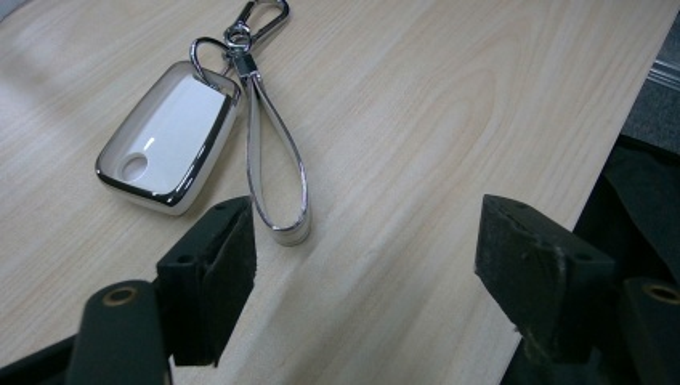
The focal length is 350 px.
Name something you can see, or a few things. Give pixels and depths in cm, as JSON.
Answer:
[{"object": "white key fob", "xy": [169, 140], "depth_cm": 14.1}]

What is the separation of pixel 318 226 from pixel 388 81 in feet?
0.27

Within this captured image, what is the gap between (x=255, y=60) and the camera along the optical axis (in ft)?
0.58

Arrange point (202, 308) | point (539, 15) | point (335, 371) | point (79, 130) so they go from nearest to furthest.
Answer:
1. point (202, 308)
2. point (335, 371)
3. point (79, 130)
4. point (539, 15)

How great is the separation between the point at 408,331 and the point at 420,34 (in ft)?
0.48

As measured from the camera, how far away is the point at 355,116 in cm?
15.9

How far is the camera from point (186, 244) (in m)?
0.07

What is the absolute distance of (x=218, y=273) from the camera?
72 mm

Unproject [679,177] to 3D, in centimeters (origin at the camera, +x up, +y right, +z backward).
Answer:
(1.1, 24.4, -24.9)

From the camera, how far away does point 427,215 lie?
0.14m

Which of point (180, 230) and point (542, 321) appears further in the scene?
point (180, 230)

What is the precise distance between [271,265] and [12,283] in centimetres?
9.8

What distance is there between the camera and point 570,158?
0.15m

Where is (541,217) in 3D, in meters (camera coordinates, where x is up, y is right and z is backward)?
(-0.006, 0.047, -0.081)

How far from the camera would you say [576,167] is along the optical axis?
145 mm

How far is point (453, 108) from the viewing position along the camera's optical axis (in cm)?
16.0

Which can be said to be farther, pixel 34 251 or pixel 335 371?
pixel 34 251

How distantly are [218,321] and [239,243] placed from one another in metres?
0.02
